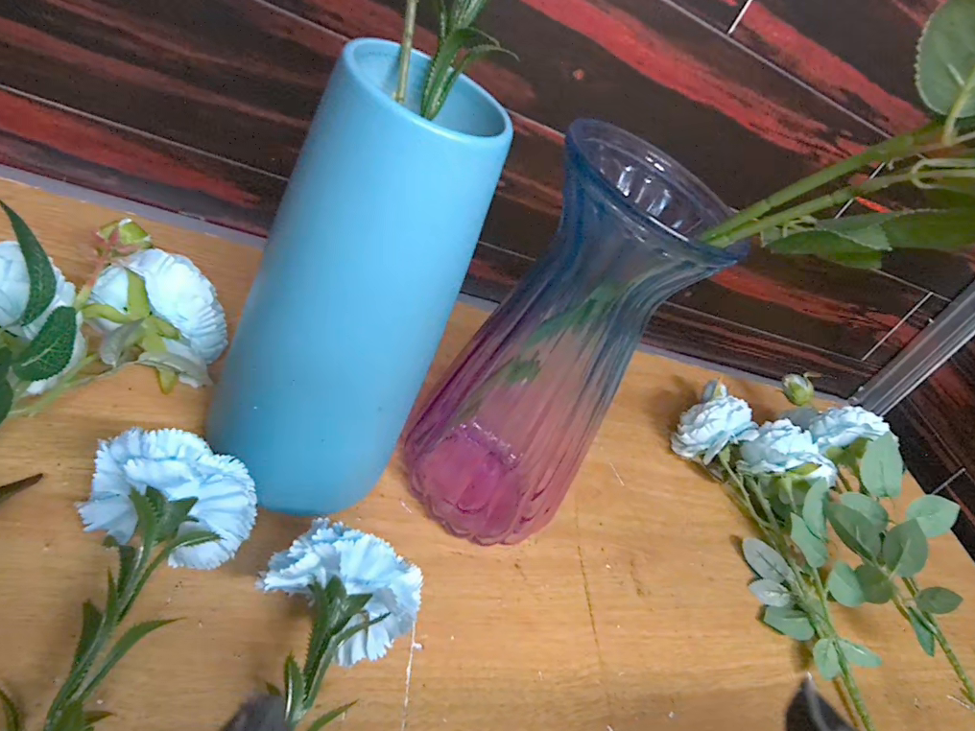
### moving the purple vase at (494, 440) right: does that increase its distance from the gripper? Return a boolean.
False

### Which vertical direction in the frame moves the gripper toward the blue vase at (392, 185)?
Up

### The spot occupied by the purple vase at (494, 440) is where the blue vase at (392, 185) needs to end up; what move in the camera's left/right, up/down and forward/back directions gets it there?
3.4 centimetres to the right; 10.2 centimetres down; 10.6 centimetres forward

